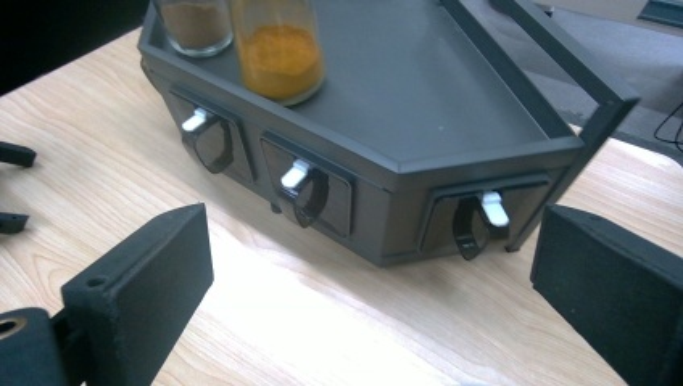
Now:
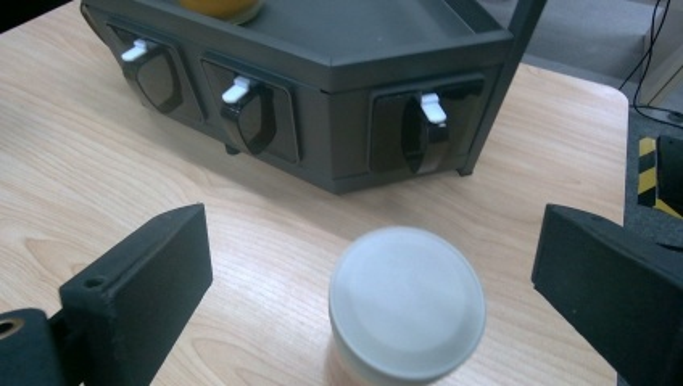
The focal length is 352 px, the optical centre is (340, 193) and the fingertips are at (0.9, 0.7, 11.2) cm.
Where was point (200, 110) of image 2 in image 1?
[250, 172]
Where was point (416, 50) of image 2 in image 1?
[484, 158]
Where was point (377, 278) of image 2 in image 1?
out of view
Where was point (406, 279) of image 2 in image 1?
out of view
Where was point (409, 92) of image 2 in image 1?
[472, 192]
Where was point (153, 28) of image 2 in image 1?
[215, 101]
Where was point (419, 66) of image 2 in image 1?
[484, 170]
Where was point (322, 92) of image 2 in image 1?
[385, 190]
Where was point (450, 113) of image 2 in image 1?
[510, 212]
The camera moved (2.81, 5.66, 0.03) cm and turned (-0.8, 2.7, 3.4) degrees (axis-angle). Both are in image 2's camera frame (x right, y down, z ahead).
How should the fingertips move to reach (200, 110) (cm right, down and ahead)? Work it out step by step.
In image 1: (250, 172)
Lens distortion: small
Corrected for the turn = (250, 172) rotated by (0.8, -2.7, -3.4) degrees = (231, 173)
Parallax in y = 173 − 110 = 63 px
Pixels from centre = 173 − 193 = -20 px
Depth = (focal length × move down − pixels from centre × move ahead) ÷ parallax = (352 × 5.66 − (-20) × 0.03) ÷ 63 = (1992.32 − (-0.6)) ÷ 63 = 1992.92 ÷ 63 = 31.6 cm
Right of the camera = (x − centre x) × depth ÷ focal length = (200 − 340) × 31.6 ÷ 352 = -12.6 cm
Down from the camera = (y − centre y) × depth ÷ focal length = (110 − 193) × 31.6 ÷ 352 = -7.5 cm
From the fingertips = (right, down, depth) − fingertips = (-12.6, -7.5, 31.6) − (0.9, 0.7, 11.2) = (-13.5, -8.2, 20.4) cm
Between the fingers? no
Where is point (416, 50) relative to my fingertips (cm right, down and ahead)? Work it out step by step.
In image 1: (484, 158)
Lens distortion: small
Corrected for the turn = (484, 158) rotated by (0.8, -2.7, -3.4) degrees = (463, 146)
Parallax in y = 146 − 50 = 96 px
Pixels from centre = 146 − 193 = -47 px
Depth = (focal length × move down − pixels from centre × move ahead) ÷ parallax = (352 × 5.66 − (-47) × 0.03) ÷ 96 = (1992.32 − (-1.41)) ÷ 96 = 1993.73 ÷ 96 = 20.8 cm
Right of the camera = (x − centre x) × depth ÷ focal length = (416 − 340) × 20.8 ÷ 352 = 4.5 cm
Down from the camera = (y − centre y) × depth ÷ focal length = (50 − 193) × 20.8 ÷ 352 = -8.5 cm
From the fingertips = (right, down, depth) − fingertips = (4.5, -8.5, 20.8) − (0.9, 0.7, 11.2) = (3.6, -9.2, 9.6) cm
Between the fingers? no
